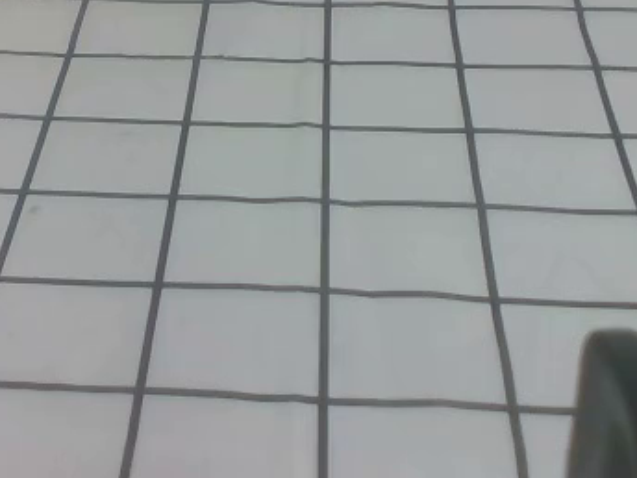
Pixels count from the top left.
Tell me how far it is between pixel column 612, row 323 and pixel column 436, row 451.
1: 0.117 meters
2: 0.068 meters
2
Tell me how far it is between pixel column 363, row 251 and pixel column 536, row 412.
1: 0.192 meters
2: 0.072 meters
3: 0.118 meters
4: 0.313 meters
2
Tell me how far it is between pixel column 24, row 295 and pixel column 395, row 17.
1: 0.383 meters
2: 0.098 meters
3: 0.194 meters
3
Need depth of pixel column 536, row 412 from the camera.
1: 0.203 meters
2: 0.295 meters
2
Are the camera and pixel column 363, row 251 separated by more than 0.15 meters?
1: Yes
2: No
1
